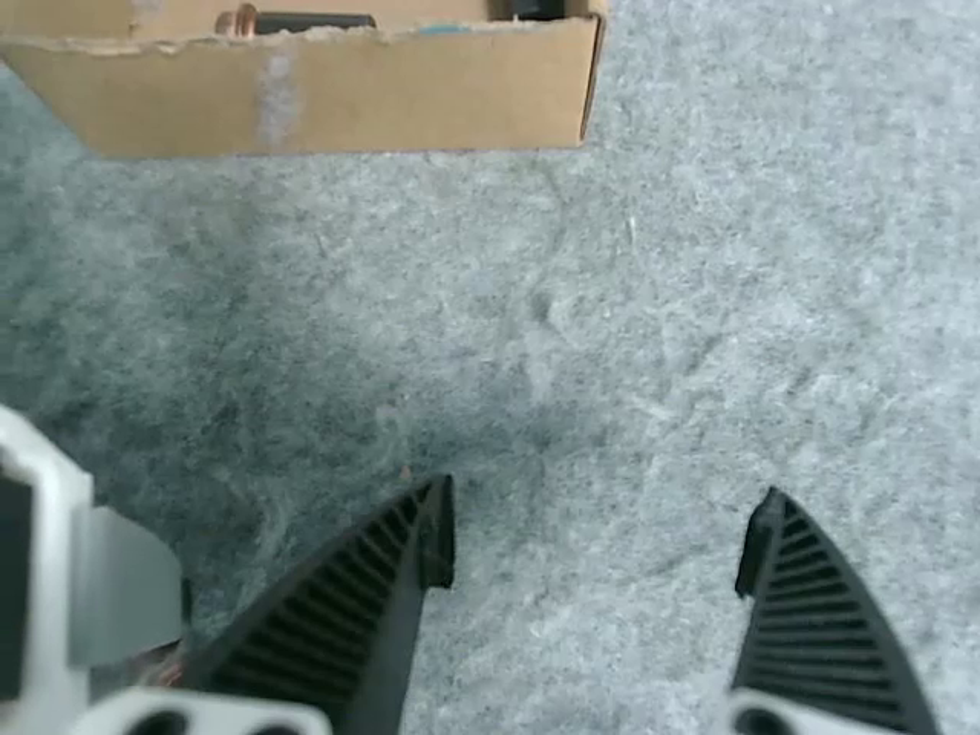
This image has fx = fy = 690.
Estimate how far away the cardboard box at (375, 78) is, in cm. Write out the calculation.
Actual size: about 14.8 cm
Edges: (23, 78), (593, 78)
Apparent size = 593 - 23 = 570 px
Distance = focal length * actual size / apparent size = 690 * 14.8 / 570 = 17.9 cm
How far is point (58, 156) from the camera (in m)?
0.212
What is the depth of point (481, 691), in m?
0.164
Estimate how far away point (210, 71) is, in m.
0.176
